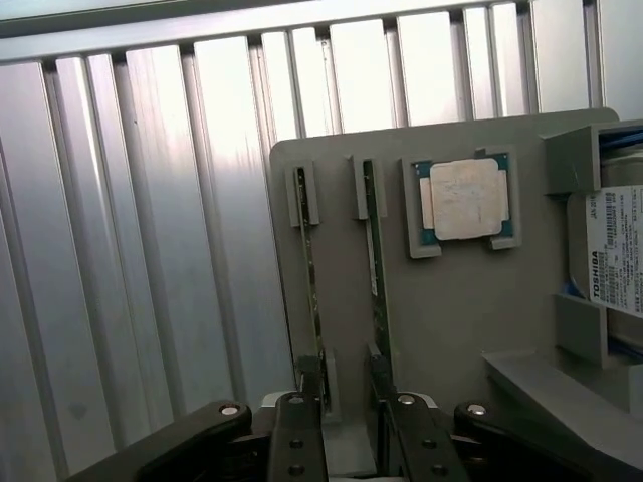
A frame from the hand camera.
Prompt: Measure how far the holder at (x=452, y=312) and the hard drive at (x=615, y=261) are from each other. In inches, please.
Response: 3.4 in

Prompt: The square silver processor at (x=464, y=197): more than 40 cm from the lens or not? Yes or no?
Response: No

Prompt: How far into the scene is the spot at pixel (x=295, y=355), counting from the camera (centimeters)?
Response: 24.3 cm

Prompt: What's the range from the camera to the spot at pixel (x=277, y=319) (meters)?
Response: 0.247 m

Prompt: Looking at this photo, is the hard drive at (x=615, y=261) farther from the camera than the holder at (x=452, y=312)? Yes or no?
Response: No

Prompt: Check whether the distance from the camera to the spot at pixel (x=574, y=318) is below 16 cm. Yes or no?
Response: No

